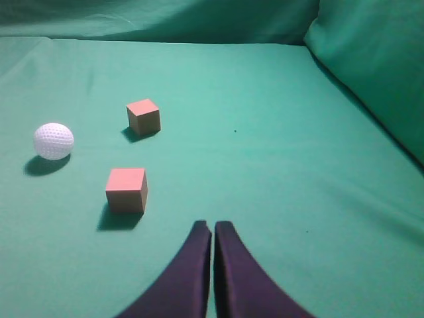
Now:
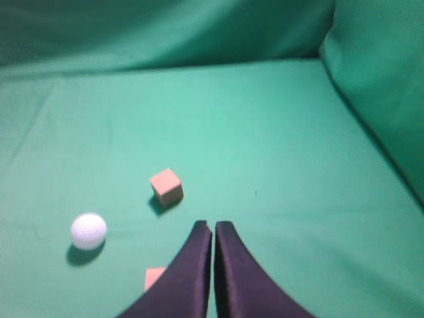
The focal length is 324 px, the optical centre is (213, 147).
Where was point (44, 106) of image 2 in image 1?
[26, 56]
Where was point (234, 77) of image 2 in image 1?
[223, 51]
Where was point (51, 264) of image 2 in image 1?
[6, 171]
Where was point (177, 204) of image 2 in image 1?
[153, 135]
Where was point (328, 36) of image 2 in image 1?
[313, 24]
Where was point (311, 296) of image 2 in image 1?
[288, 211]
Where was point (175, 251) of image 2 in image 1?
[146, 169]
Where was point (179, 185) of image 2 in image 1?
[157, 113]
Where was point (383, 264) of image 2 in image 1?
[364, 190]
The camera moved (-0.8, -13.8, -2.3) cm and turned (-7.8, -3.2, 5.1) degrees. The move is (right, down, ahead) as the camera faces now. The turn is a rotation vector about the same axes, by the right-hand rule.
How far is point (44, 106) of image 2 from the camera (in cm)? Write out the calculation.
In image 1: (26, 56)
Lens distortion: small
With the camera's turn undone = (26, 56) rotated by (7.8, 3.2, -5.1) degrees = (32, 27)
Parallax in y = 27 - 106 = -79 px
Pixels from centre = 27 - 147 = -120 px
Depth = (focal length × move down - pixels from centre × move ahead) / parallax = (324 × (-13.8) - (-120) × (-2.3)) / (-79) = (-4471.2 - 276) / (-79) = -4747.2 / (-79) = 60.1 cm
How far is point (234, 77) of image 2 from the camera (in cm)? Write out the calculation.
In image 1: (223, 51)
Lens distortion: small
With the camera's turn undone = (223, 51) rotated by (7.8, 3.2, -5.1) degrees = (231, -1)
Parallax in y = -1 - 77 = -78 px
Pixels from centre = -1 - 147 = -148 px
Depth = (focal length × move down - pixels from centre × move ahead) / parallax = (324 × (-13.8) - (-148) × (-2.3)) / (-78) = (-4471.2 - 340.4) / (-78) = -4811.6 / (-78) = 61.7 cm
